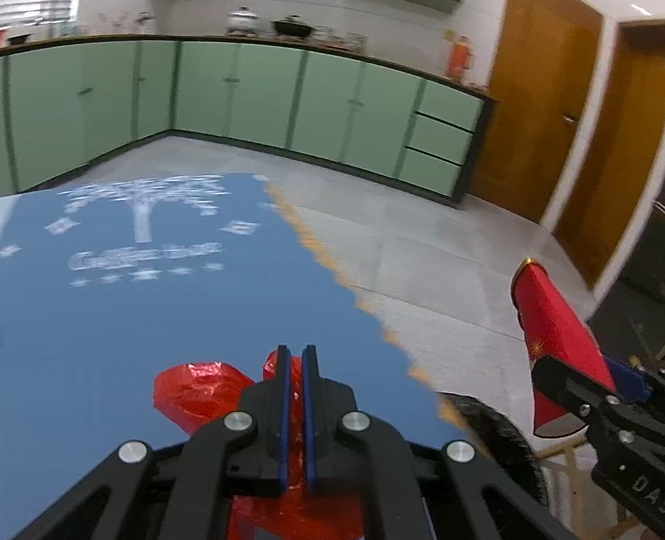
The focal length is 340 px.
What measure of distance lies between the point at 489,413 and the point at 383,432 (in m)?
0.483

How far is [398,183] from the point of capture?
216.1 centimetres

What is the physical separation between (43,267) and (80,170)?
186.3 centimetres

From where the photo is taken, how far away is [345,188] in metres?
1.966

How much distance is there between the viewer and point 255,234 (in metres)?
0.320

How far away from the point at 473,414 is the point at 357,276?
0.826 m

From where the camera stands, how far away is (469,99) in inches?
69.47

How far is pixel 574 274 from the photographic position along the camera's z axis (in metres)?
1.908

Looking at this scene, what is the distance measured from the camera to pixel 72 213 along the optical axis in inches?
10.71

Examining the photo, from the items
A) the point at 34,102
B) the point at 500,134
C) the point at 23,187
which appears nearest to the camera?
the point at 34,102

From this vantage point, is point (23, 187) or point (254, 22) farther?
point (254, 22)

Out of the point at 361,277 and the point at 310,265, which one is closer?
the point at 310,265

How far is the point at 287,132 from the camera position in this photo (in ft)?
6.955

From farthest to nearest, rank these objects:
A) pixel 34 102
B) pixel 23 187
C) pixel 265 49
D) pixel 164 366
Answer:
pixel 265 49 > pixel 23 187 > pixel 34 102 > pixel 164 366

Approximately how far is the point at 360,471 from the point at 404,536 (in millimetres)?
24

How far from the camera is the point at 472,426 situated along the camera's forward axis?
0.450m

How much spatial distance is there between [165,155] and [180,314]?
2.037 metres

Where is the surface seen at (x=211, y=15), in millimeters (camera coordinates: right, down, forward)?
(-964, -2197, 2137)

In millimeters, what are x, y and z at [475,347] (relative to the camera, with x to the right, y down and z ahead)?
(495, 263, 1067)

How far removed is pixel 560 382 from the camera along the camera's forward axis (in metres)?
0.113

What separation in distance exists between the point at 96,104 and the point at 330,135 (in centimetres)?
147.5

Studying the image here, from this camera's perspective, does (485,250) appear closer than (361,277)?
No

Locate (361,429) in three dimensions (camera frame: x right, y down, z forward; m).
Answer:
(0.007, 0.037, 0.072)
